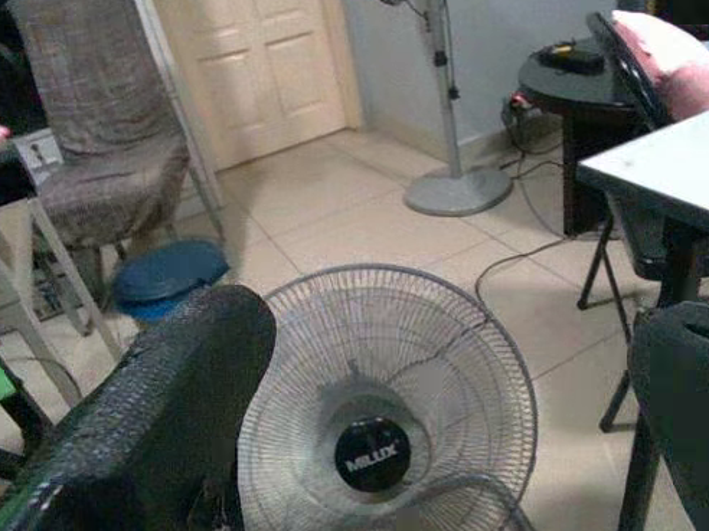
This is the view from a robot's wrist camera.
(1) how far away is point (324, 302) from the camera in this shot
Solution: Looks like 73.1 cm.
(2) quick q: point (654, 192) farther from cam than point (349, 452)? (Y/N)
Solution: N
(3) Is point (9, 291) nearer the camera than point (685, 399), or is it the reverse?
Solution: Point (685, 399) is nearer the lens.
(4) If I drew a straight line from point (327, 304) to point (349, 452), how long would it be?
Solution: Estimated: 17.9 cm.
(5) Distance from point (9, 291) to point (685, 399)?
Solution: About 79.3 cm apart.
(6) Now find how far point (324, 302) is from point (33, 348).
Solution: Approximately 37.4 cm.
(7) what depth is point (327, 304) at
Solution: It's about 73.1 cm away.
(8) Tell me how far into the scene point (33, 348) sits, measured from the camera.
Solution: Roughly 77.0 cm from the viewpoint.
